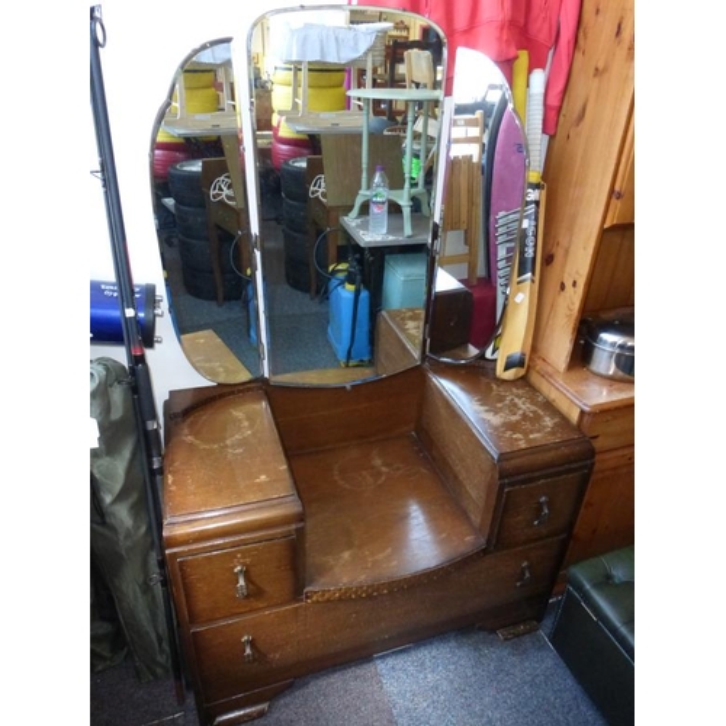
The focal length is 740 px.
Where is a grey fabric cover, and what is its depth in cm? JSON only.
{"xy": [122, 535], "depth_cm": 170.6}
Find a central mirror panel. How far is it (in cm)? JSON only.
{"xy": [325, 183], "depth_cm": 169.4}
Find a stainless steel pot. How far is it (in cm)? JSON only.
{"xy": [610, 346], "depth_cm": 182.5}
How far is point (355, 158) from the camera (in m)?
1.685
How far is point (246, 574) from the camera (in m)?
1.556
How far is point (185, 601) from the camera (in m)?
1.545
